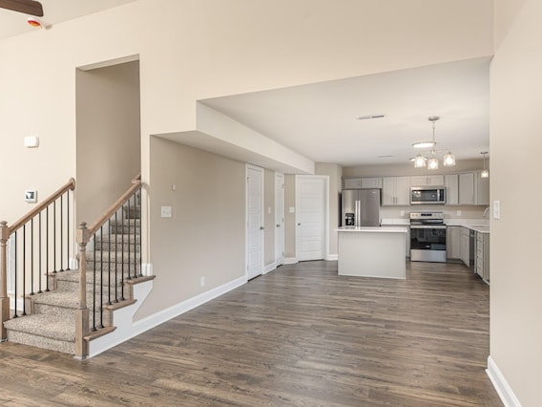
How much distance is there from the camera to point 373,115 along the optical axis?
13.5ft

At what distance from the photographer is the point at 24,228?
11.8ft

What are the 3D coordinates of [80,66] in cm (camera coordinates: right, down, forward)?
(-229, -165, 402)

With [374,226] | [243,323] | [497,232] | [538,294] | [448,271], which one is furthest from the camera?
[374,226]

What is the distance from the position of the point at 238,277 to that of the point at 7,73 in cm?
442

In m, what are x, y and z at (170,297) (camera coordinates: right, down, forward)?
(-1.21, 1.13, 4.03)

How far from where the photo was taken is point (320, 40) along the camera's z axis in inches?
118

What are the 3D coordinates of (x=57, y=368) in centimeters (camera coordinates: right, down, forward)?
(-179, 138, 280)

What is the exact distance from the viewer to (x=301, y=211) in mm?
8225

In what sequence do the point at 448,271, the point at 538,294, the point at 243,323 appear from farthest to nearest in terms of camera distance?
the point at 448,271, the point at 243,323, the point at 538,294

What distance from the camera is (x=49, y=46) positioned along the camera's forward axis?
421cm

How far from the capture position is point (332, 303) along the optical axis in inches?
184

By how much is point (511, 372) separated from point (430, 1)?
2728 mm

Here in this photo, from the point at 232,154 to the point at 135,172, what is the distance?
147 cm

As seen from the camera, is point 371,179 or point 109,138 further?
point 371,179

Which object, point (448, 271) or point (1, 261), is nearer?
point (1, 261)

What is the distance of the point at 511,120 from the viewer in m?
2.18

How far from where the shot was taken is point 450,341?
333cm

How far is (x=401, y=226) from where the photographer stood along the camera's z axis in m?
8.88

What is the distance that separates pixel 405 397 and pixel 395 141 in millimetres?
4313

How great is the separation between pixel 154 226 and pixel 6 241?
1399mm

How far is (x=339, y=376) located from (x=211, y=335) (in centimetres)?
143

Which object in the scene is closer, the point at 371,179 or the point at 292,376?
the point at 292,376
